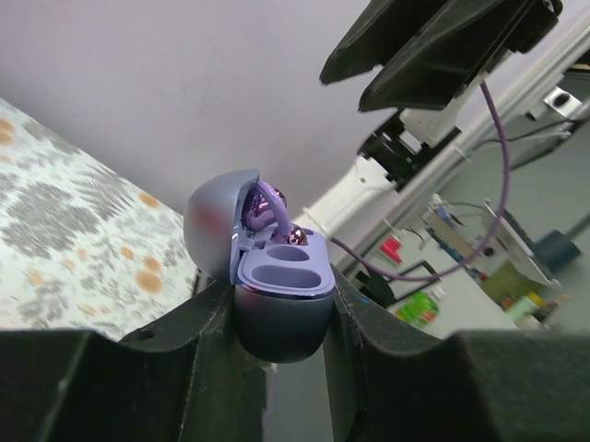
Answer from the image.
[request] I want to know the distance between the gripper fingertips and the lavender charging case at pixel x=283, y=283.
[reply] Distance is 5.1 cm.
